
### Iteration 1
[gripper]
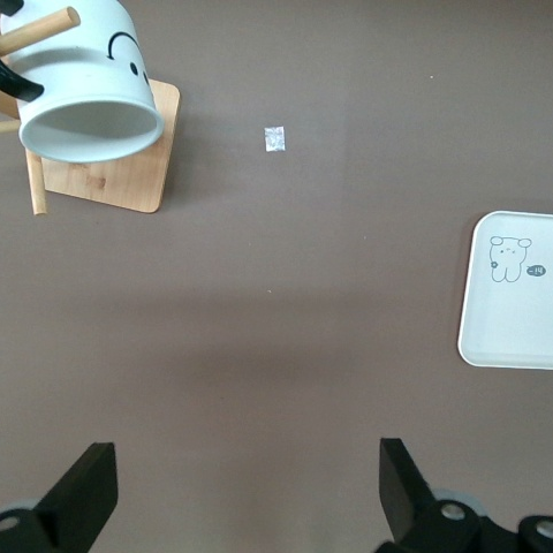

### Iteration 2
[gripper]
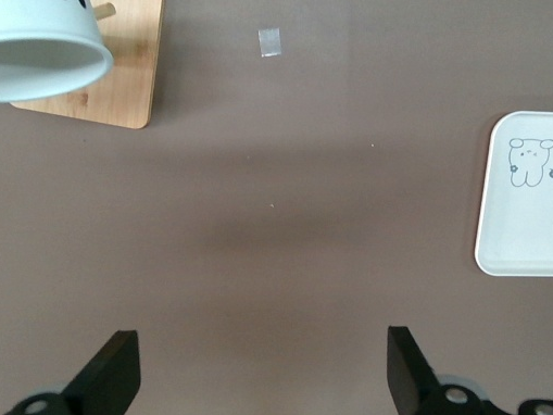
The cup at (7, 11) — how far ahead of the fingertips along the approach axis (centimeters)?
5.0 cm
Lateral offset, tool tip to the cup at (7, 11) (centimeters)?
left by 12.8 cm
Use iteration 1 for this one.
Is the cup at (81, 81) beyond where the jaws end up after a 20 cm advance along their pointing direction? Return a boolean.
false
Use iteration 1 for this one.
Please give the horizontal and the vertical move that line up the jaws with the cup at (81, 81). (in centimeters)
left by 11.2 cm, then up by 17.6 cm
